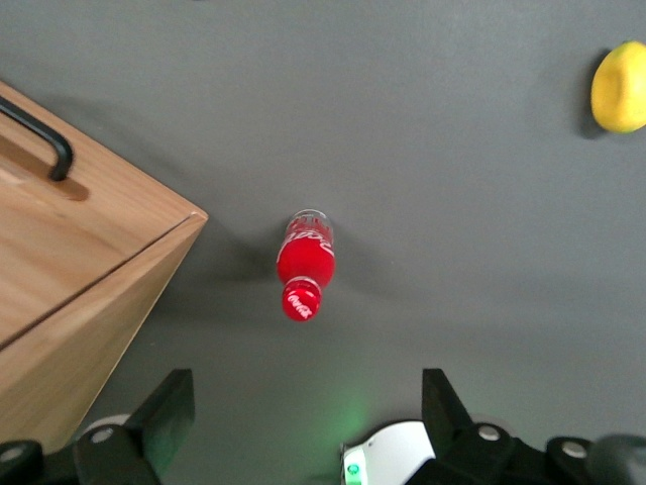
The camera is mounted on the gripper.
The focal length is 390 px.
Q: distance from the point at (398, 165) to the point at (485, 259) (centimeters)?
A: about 16.0 centimeters
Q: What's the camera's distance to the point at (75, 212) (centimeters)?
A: about 28.0 centimeters
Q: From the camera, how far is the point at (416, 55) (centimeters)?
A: about 39.3 centimeters
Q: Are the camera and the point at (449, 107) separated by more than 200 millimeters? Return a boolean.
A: true
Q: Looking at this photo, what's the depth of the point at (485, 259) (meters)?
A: about 0.470 meters
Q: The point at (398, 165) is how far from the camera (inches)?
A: about 16.9 inches
